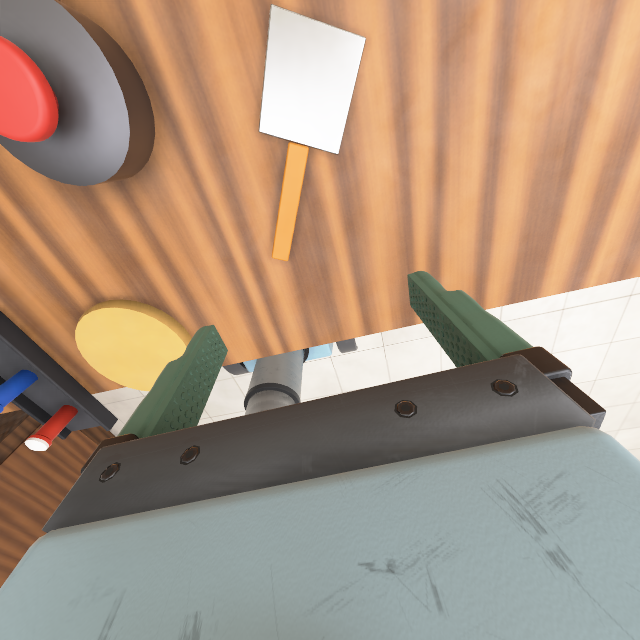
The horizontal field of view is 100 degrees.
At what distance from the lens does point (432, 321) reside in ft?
0.388

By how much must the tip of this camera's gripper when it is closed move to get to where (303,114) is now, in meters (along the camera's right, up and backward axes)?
(-0.009, 0.164, -0.063)

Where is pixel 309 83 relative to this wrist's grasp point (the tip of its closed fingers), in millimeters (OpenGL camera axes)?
(-4, 180, -52)

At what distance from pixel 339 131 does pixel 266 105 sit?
61mm

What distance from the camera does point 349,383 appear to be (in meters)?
1.607

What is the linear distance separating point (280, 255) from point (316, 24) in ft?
0.564

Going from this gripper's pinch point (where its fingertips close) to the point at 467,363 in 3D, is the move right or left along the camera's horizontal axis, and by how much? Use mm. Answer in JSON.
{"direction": "right", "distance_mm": 56}

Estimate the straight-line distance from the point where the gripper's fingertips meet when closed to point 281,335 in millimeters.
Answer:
195

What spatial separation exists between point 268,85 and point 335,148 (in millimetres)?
67

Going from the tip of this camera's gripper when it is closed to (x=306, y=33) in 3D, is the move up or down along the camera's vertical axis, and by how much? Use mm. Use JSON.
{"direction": "up", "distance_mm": 202}

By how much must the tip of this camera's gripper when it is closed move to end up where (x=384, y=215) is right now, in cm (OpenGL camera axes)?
(6.8, 10.0, -10.9)

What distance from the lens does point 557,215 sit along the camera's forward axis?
0.262 meters

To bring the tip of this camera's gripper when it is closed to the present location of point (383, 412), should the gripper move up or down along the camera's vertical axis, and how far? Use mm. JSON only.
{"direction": "down", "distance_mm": 23}

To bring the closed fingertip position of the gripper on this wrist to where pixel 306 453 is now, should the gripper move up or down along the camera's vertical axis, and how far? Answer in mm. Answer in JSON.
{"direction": "down", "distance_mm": 31}

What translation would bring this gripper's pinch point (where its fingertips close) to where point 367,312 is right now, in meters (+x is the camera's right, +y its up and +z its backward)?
(0.062, 0.006, -0.170)

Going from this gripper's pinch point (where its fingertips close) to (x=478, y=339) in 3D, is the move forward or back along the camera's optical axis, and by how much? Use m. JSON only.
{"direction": "back", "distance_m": 0.065}

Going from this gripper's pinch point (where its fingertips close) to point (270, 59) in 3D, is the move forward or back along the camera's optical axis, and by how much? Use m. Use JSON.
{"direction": "forward", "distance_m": 0.045}

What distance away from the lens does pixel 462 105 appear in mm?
215

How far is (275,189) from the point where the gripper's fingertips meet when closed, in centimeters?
15.7

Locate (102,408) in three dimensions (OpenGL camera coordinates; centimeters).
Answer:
(-33.5, -13.6, -40.9)
